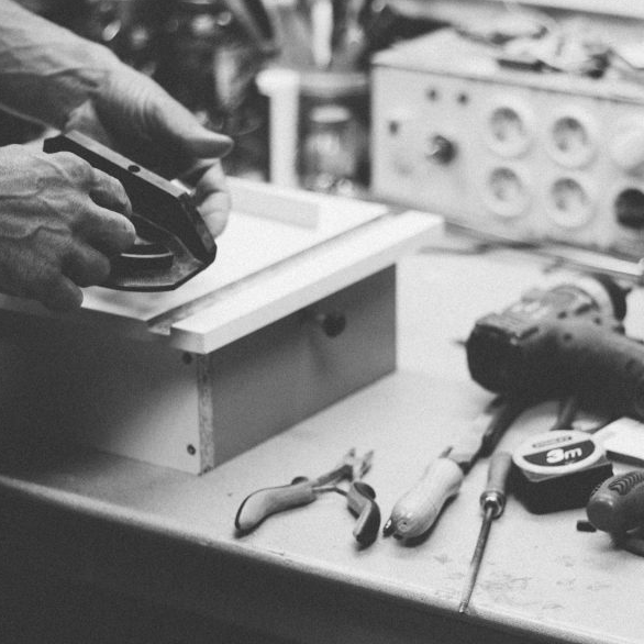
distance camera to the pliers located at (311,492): 1.338m
